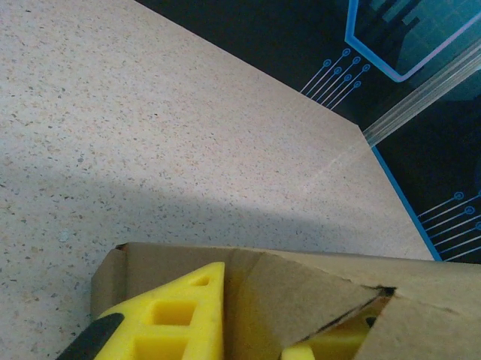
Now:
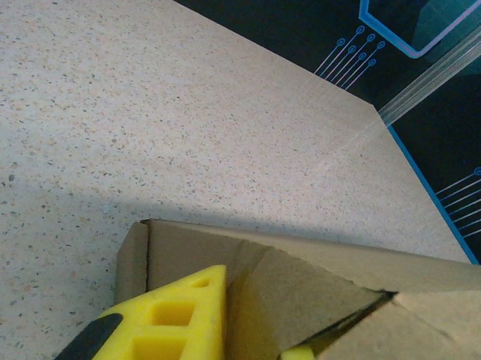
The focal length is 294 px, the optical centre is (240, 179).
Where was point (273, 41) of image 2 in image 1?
[260, 59]
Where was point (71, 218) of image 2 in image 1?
[21, 248]
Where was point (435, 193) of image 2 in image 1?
[417, 216]
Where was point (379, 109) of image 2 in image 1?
[363, 130]
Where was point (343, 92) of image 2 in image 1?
[329, 112]
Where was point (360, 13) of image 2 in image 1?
[346, 36]
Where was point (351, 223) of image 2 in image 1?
[331, 249]
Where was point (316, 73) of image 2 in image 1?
[302, 92]
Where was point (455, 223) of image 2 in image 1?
[436, 247]
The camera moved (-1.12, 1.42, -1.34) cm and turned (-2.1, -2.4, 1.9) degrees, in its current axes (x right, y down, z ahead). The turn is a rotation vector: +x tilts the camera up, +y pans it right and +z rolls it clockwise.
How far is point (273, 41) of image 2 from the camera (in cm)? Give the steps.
Match in image 1: (260, 59)
Lens distortion: small
Without the rotation = (260, 59) rotated by (2.1, 2.4, -1.9) degrees = (269, 45)
Parallax in x = 269 - 273 = -4 px, too small to triangulate
Depth ~ 59.2 cm
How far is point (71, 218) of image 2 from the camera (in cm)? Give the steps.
Match in image 1: (21, 248)
Lens distortion: small
Without the rotation = (21, 248) rotated by (2.1, 2.4, -1.9) degrees = (43, 242)
Parallax in x = 43 - 71 = -28 px
Pixels from centre = 43 - 240 = -197 px
Depth = (focal length * move right - pixels from centre * move ahead) / parallax = (294 * (-1.12) - (-197) * (-1.34)) / (-28) = (-329.28 - 263.98) / (-28) = -593.26 / (-28) = 21.2 cm
